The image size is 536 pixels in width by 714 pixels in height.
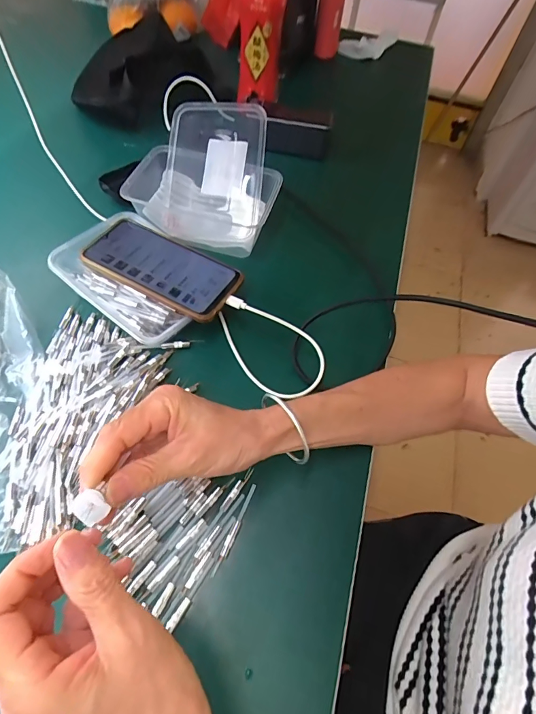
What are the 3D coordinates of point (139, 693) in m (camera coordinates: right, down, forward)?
(-0.056, 0.147, 0.175)

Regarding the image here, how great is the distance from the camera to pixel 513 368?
32.7 centimetres

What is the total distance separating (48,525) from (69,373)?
13.6cm

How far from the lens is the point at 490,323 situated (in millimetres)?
1425

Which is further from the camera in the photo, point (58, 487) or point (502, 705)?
point (58, 487)

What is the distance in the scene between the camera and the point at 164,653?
18.5 cm

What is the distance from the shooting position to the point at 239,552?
31.6cm

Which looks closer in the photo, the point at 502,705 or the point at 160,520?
the point at 502,705

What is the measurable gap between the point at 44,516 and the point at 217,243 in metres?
0.35

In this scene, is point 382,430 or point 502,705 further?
point 382,430

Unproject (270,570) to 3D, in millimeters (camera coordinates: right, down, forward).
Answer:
(2, 167, 313)

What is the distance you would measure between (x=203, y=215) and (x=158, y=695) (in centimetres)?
50.2

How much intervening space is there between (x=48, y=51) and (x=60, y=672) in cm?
117.0

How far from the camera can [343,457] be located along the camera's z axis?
0.36 metres

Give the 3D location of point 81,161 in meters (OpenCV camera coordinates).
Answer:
(-0.316, -0.332, 0.682)

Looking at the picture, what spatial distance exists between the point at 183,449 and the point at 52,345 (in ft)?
0.75

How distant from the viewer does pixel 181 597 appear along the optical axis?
0.30 meters

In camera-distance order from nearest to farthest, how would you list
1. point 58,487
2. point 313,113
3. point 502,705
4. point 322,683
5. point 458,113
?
1. point 502,705
2. point 322,683
3. point 58,487
4. point 313,113
5. point 458,113

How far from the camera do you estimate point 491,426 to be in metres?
0.36

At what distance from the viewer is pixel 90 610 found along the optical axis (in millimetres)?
186

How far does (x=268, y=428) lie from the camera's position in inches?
11.47

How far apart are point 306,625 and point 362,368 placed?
0.26 metres

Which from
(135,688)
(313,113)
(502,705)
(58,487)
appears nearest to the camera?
(135,688)
